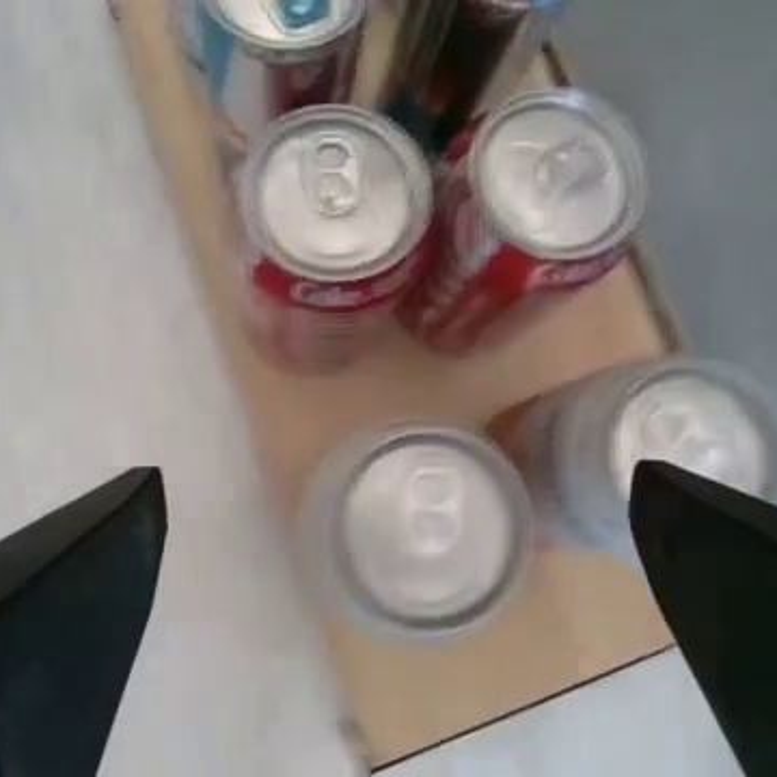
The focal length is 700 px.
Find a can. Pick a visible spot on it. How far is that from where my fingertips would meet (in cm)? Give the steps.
Where the fingertips would meet: at (401, 507), depth ≈ 10.9 cm
Can: at (544, 184), depth ≈ 20.0 cm
Ahead = object depth − fingertip depth = 20.0 − 10.9 = 9.1 cm
Right of the fingertips ≈ 5.0 cm
Down from the fingertips ≈ -7.7 cm
Total distance = √(ahead² + right² + down²) = √(9.1² + 5.0² + (-7.7)²) = 12.9 cm
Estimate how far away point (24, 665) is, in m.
0.066
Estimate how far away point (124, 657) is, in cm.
9.0
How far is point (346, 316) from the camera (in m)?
0.208
